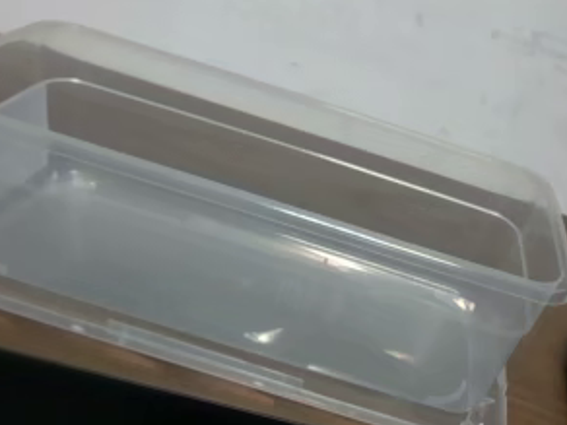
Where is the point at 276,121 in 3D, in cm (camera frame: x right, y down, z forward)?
(-0.2, -5.6, 39.9)

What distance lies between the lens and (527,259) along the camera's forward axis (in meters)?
0.332

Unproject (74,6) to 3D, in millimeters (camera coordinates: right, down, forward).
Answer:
(-187, -187, 622)

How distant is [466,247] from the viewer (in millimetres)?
390

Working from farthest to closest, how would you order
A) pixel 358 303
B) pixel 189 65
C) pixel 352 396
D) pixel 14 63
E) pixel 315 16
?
pixel 315 16 → pixel 189 65 → pixel 14 63 → pixel 352 396 → pixel 358 303

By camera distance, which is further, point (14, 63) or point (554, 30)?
point (554, 30)

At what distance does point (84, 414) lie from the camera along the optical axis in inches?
10.36

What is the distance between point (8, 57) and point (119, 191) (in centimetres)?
12.2

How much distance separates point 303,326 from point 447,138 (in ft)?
1.099

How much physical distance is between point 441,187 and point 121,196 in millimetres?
188

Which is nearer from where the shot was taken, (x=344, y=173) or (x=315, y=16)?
(x=344, y=173)

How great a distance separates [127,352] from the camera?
1.079ft

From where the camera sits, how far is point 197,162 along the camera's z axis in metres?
0.421

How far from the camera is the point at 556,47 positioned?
53.4 centimetres

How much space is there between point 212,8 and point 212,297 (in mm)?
350

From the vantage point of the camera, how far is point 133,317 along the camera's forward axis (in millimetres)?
345

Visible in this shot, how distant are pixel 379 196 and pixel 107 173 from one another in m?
0.170

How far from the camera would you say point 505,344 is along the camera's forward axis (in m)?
0.294

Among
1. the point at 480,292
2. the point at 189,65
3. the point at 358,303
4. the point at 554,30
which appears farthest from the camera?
the point at 554,30

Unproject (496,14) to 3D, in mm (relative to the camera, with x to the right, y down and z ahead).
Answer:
(184, -171, 536)

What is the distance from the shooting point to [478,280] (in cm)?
27.0

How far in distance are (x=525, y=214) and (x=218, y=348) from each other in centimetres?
19.2
